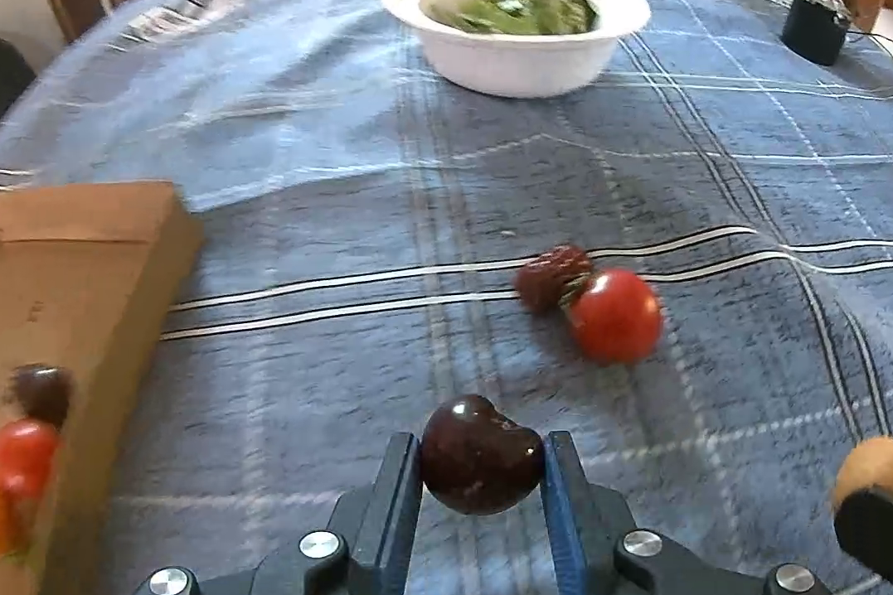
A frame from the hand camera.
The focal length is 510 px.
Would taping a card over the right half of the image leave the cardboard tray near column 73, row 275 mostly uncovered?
yes
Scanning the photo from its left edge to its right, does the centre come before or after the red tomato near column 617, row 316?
before
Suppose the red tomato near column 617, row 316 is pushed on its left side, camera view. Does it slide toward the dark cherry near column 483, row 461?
no
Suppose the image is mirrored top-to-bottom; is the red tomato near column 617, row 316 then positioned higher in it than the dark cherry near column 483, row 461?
no
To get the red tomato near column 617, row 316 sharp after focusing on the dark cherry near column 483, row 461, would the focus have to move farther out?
yes
